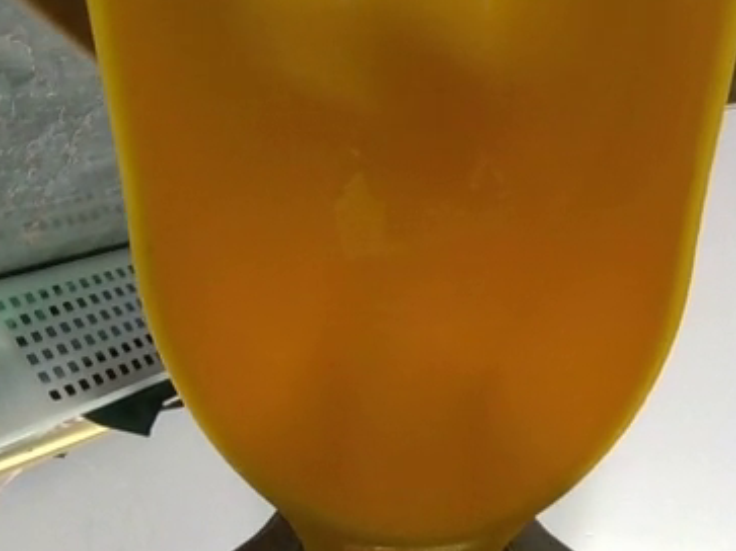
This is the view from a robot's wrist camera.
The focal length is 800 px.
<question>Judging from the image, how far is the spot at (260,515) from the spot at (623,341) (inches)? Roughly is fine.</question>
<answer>Somewhere around 34 in.</answer>
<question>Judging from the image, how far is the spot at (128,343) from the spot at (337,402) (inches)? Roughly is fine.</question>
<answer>Somewhere around 20 in.</answer>
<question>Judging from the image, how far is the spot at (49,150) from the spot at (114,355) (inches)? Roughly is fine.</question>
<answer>Somewhere around 9 in.</answer>
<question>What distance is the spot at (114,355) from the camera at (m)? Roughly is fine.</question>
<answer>It's roughly 0.55 m from the lens.</answer>
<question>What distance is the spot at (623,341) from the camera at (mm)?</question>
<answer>Estimated at 87 mm.</answer>
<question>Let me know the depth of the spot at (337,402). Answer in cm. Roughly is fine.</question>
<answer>Its depth is about 9 cm.</answer>
